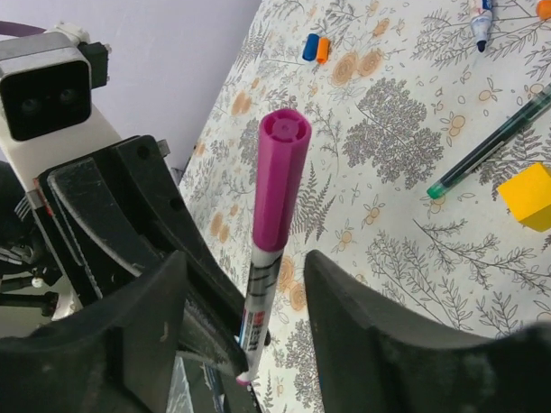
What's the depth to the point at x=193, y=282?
About 17.4 centimetres
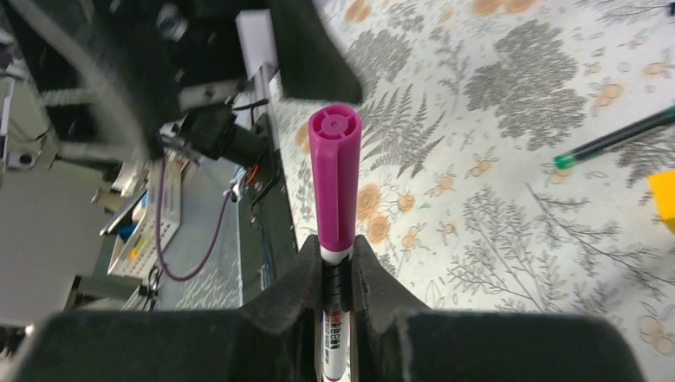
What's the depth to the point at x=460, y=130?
About 33.6 centimetres
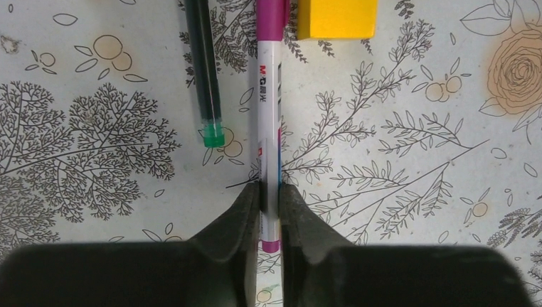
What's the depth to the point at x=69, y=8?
About 12.2 centimetres
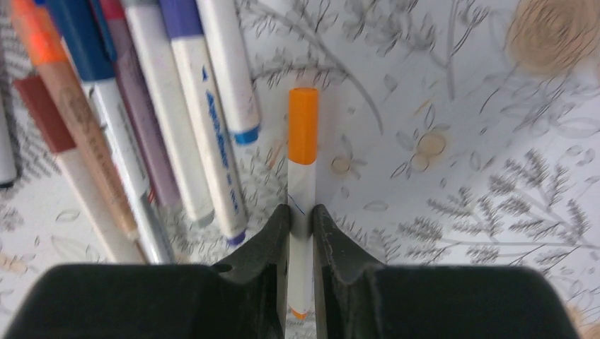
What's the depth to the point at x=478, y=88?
About 13.0 centimetres
